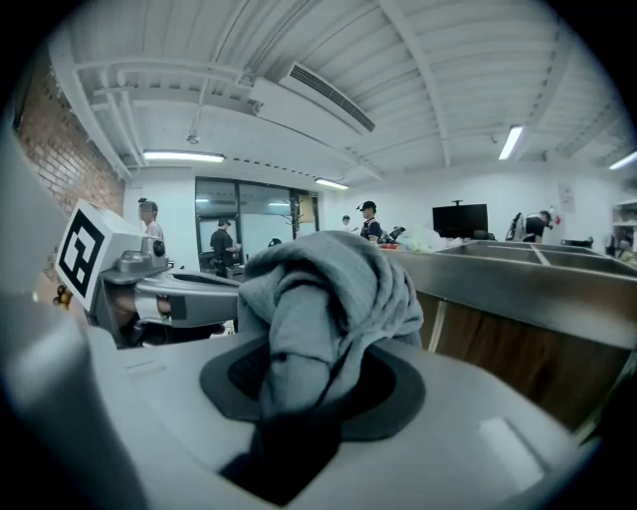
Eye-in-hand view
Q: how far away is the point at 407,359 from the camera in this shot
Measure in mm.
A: 55
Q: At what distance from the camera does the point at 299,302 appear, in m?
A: 0.073
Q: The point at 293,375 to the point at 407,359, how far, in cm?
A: 5.6
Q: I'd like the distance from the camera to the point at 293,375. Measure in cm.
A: 6.0
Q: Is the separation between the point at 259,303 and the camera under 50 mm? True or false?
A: false
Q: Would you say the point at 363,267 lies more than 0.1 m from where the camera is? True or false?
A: false
